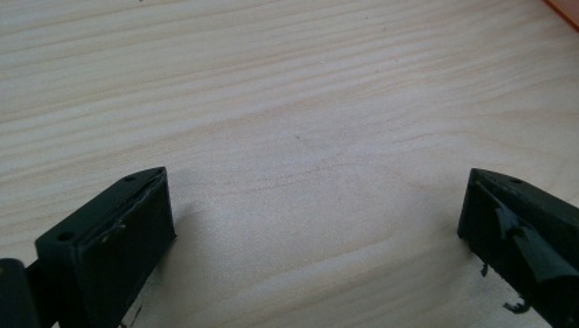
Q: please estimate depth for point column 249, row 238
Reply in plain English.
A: I'd say 12.8 cm.
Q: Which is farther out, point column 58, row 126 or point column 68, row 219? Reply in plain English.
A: Point column 58, row 126.
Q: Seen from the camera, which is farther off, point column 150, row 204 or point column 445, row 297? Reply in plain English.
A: Point column 445, row 297, by depth.
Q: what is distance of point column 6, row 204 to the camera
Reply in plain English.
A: The depth is 13.3 cm.
